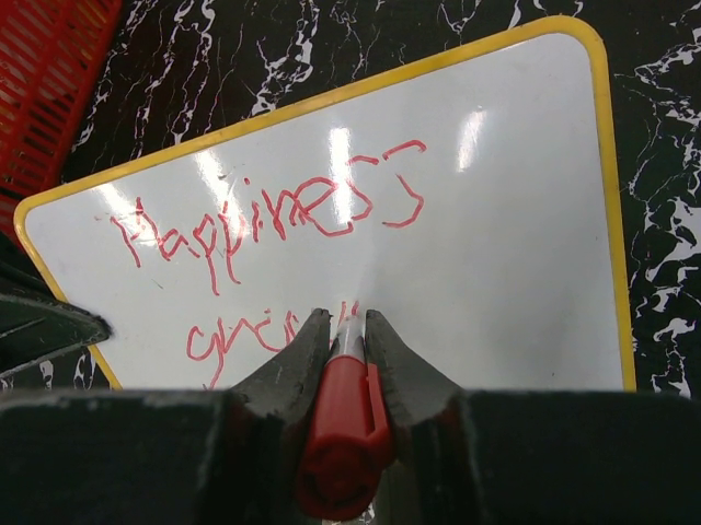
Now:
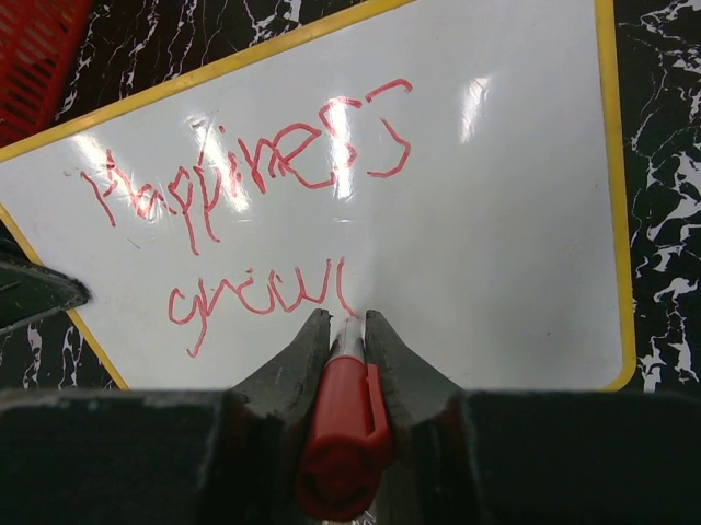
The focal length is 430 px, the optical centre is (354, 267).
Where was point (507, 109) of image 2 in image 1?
[514, 168]
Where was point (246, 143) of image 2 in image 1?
[269, 194]
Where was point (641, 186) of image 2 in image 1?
[639, 229]
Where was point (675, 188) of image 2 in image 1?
[671, 232]
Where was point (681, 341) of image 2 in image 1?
[681, 380]
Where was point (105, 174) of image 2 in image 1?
[134, 219]
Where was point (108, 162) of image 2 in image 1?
[138, 208]
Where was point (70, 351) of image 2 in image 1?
[82, 379]
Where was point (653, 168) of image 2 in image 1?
[650, 212]
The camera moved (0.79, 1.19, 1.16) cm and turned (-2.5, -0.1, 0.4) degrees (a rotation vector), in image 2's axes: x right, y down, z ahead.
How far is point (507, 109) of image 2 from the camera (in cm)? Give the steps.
In image 1: (514, 168)
Lens distortion: small
Corrected for the turn = (514, 168) rotated by (2.5, 0.1, -0.4) degrees = (516, 147)
Shift in y = 147 - 109 = 38 px
Pixels from centre = 147 - 267 = -120 px
Depth = (focal length × move down - pixels from centre × move ahead) / shift = (430 × 1.19 - (-120) × 1.16) / 38 = (511.7 - (-139.2)) / 38 = 650.9 / 38 = 17.1 cm
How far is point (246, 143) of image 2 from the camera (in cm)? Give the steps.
In image 1: (269, 194)
Lens distortion: small
Corrected for the turn = (269, 194) rotated by (2.5, 0.1, -0.4) degrees = (268, 175)
Shift in y = 175 - 143 = 32 px
Pixels from centre = 175 - 267 = -92 px
Depth = (focal length × move down - pixels from centre × move ahead) / shift = (430 × 1.19 - (-92) × 1.16) / 32 = (511.7 - (-106.72)) / 32 = 618.42 / 32 = 19.3 cm
